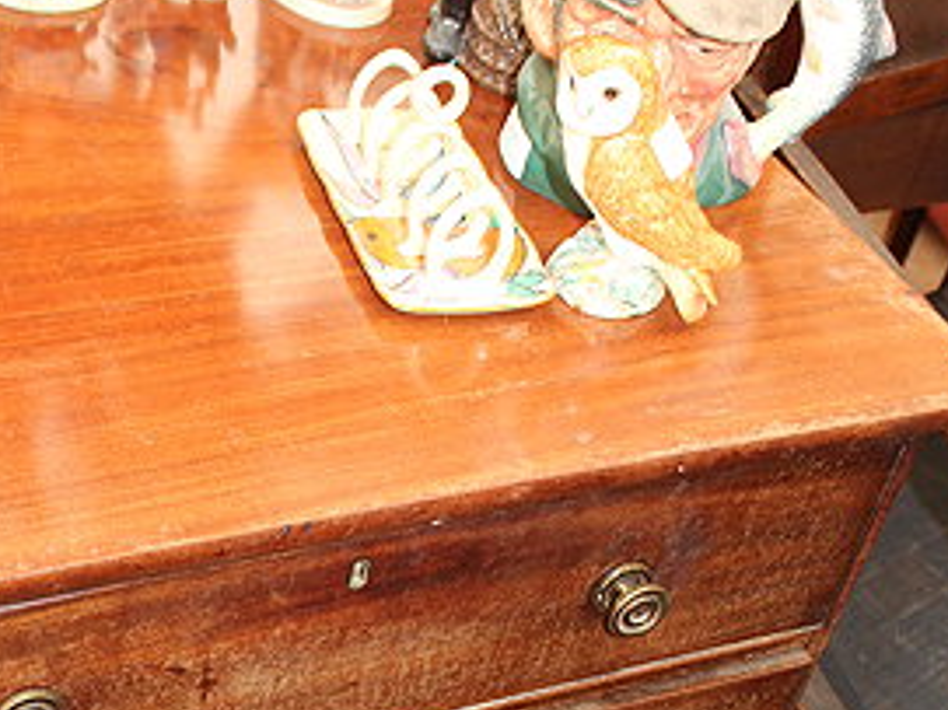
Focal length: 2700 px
> Tell me the distance from the viewpoint to pixel <15, 466>. In m, please.
1.3
> please estimate depth for the drawer front at <232, 666>
In m, please.
1.3
> How far away from the viewer does the bird figurine at <638, 169> sit? In m, please.
1.3
> how far is it the bird figurine at <638, 169> to the drawer front at <232, 666>
In m, please.
0.3
